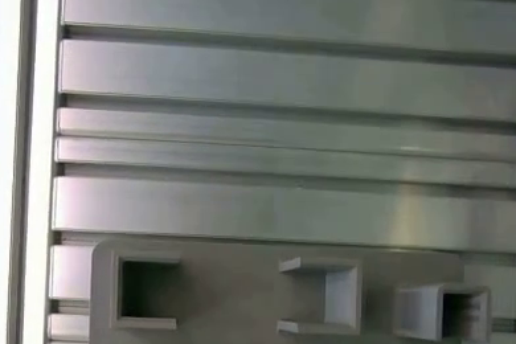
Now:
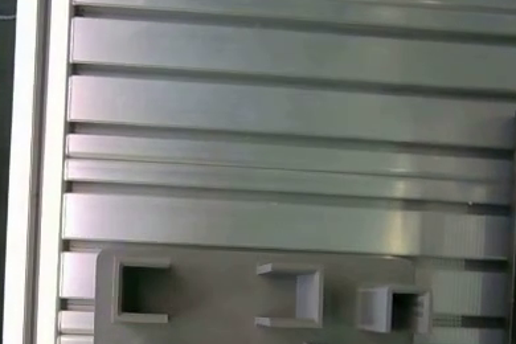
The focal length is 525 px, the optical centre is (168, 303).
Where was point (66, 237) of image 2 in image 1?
[57, 228]
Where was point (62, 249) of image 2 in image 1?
[53, 242]
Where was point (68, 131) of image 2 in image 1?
[58, 105]
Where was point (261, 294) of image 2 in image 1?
[284, 294]
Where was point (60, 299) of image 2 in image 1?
[49, 300]
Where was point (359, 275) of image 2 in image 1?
[398, 273]
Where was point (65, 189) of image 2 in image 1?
[56, 173]
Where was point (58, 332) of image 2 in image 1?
[48, 339]
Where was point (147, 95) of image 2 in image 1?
[151, 63]
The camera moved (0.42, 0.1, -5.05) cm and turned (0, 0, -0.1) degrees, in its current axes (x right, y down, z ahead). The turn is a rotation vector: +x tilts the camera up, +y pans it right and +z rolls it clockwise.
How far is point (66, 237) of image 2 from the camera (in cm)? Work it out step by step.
Same point in image 1: (57, 228)
Lens distortion: small
Without the rotation = (57, 228) rotated by (0, 0, 0.1) degrees = (57, 228)
Parallax in x = 57 − 66 = -9 px, too small to triangulate
Estimated depth ≈ 35.4 cm
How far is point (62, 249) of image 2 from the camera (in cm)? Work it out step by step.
Same point in image 1: (53, 242)
Lens distortion: small
Without the rotation = (53, 242) rotated by (0, 0, 0.1) degrees = (53, 242)
Parallax in x = 53 − 62 = -9 px, too small to triangulate
Estimated depth ≈ 35.5 cm
